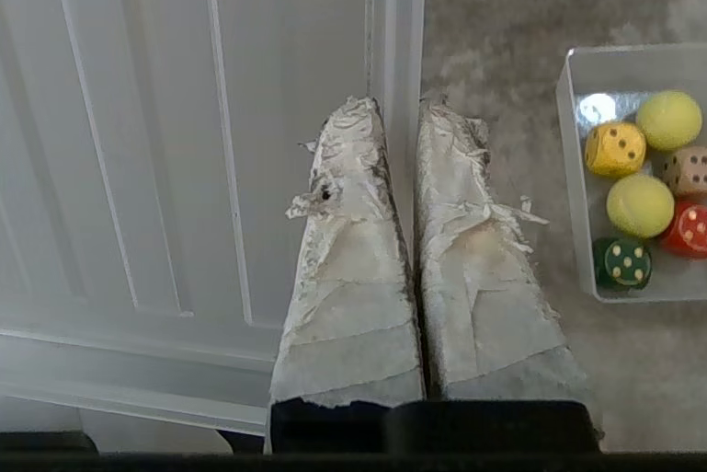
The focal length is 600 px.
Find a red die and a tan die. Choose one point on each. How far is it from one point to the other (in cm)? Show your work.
Red die: pixel (693, 229), depth ~ 60.7 cm
Tan die: pixel (696, 169), depth ~ 61.9 cm
Offset in the image plane ~ 6.2 cm
Depth offset = 61.9 - 60.7 = 1.2 cm
Distance = sqrt(offset in the image plane**2 + depth offset**2) = sqrt(6.2**2 + 1.2**2) = 6.3 cm
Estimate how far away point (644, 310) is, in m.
0.640
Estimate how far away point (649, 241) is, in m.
0.643
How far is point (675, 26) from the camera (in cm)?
71.7
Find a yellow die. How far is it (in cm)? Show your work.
Position in the image: (614, 150)
Opposite edges: (615, 121), (615, 178)
Size in the image = 178 - 121 = 57 px
True size ~ 6.1 cm
Distance from the camera = focal length * true size / size in the image = 600 * 6.1 / 57 = 64.2 cm
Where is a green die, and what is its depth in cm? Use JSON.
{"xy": [621, 263], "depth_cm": 60.1}
